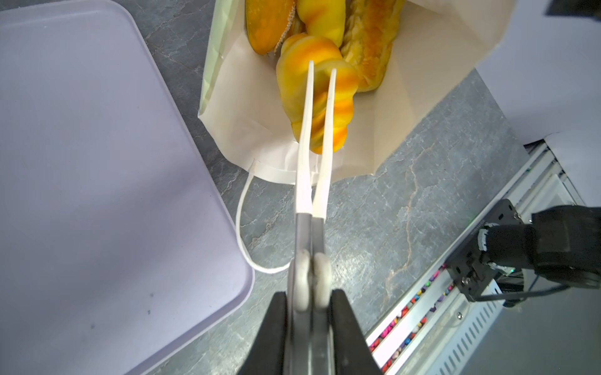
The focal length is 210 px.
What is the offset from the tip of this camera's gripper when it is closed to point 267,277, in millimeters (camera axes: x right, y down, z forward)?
(-44, 54, 162)

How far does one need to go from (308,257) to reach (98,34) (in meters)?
0.357

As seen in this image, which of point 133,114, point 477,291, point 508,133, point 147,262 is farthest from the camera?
point 508,133

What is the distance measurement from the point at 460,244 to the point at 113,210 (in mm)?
483

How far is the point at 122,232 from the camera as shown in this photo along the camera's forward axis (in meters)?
0.221

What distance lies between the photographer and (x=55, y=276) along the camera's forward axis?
0.200 m

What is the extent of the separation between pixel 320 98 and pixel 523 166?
1.767 feet

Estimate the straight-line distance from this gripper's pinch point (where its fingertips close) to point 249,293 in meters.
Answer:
0.165

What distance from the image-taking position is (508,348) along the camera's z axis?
1.094 feet

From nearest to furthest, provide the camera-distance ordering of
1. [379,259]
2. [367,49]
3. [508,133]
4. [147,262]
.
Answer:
[367,49]
[147,262]
[379,259]
[508,133]

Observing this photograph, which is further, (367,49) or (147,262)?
(147,262)

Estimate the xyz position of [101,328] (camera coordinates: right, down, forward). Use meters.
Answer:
(-0.194, 0.129, 0.202)

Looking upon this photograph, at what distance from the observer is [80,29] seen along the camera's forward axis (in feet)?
0.811

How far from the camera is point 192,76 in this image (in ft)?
0.918

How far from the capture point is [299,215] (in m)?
0.097

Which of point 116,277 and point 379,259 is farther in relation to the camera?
point 379,259

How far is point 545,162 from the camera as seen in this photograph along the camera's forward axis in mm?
473

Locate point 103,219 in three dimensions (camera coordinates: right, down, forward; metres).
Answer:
(-0.208, 0.034, 0.219)

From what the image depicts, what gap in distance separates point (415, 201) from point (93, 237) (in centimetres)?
41.5

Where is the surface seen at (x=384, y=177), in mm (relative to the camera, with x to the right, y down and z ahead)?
(127, -10, 335)

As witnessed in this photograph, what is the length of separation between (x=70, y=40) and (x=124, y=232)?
0.218m

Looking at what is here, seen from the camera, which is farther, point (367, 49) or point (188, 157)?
point (188, 157)

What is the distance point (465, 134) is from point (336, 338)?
47.8 centimetres

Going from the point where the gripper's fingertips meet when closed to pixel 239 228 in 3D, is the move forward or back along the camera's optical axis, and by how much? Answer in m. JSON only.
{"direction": "forward", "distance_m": 0.157}

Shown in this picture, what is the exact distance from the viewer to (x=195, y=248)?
0.238 m

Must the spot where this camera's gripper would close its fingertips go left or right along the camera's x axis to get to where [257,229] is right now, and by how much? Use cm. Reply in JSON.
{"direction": "left", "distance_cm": 5.8}

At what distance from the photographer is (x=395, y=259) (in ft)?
1.018
